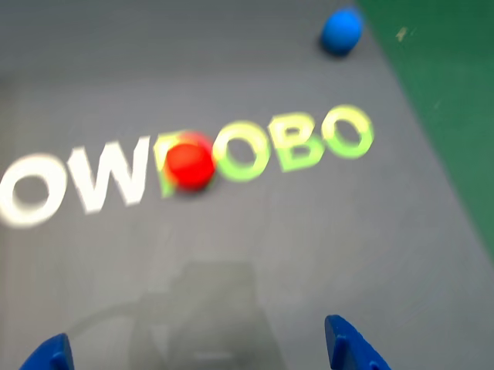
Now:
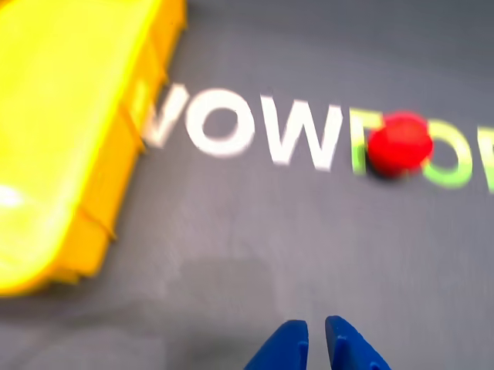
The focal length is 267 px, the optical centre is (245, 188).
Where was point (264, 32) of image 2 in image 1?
[62, 82]
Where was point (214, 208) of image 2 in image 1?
[39, 276]
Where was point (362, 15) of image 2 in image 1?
[157, 36]
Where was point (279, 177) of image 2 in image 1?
[97, 224]
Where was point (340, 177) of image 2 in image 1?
[153, 205]
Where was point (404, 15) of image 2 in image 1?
[197, 24]
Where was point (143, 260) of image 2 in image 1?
out of view
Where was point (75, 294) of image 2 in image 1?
out of view
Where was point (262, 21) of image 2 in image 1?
[59, 71]
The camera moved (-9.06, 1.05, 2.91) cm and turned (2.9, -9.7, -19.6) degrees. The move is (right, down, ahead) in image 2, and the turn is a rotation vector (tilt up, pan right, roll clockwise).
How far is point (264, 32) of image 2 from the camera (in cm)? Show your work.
Same point in image 1: (62, 82)
Lens distortion: small
With the camera's turn undone = (62, 82) rotated by (-2.9, 9.7, 19.6) degrees = (162, 63)
Parallax in x = 162 - 264 = -102 px
Pixels from centre = 162 - 245 = -83 px
Depth = (focal length · move right - pixels from centre · move ahead) / parallax = (267 · (-9.06) - (-83) · 2.91) / (-102) = (-2419.02 - (-241.53)) / (-102) = -2177.49 / (-102) = 21.3 cm
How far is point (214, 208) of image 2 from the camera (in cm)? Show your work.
Same point in image 1: (39, 276)
Lens distortion: small
With the camera's turn undone = (39, 276) rotated by (-2.9, 9.7, 19.6) degrees = (84, 220)
Parallax in x = 84 - 214 = -130 px
Pixels from centre = 84 - 245 = -161 px
Depth = (focal length · move right - pixels from centre · move ahead) / parallax = (267 · (-9.06) - (-161) · 2.91) / (-130) = (-2419.02 - (-468.51)) / (-130) = -1950.51 / (-130) = 15.0 cm
